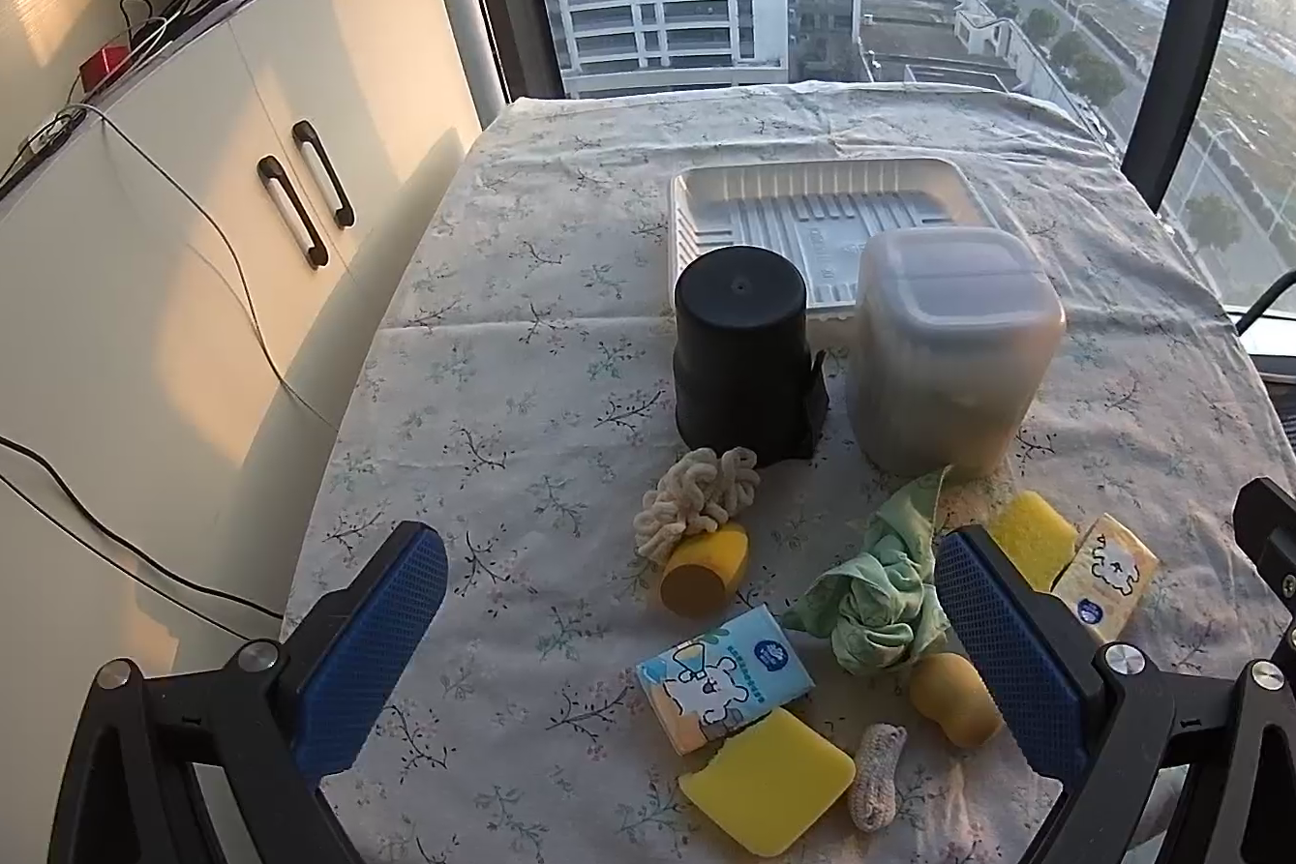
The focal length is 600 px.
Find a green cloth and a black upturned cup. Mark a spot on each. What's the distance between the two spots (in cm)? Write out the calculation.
Green cloth: pixel (871, 593), depth ≈ 24.6 cm
Black upturned cup: pixel (741, 343), depth ≈ 29.6 cm
Gap across the image ≈ 12.6 cm
Depth gap = 29.6 - 24.6 = 5.0 cm
Total distance = √(gap across the image² + depth gap²) = √(12.6² + 5.0²) = 13.6 cm
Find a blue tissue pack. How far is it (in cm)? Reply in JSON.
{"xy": [724, 676], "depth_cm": 26.3}
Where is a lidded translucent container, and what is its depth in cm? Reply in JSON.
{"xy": [949, 346], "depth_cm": 27.0}
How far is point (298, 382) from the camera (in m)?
0.49
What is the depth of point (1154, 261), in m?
0.45
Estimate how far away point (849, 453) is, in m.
0.36
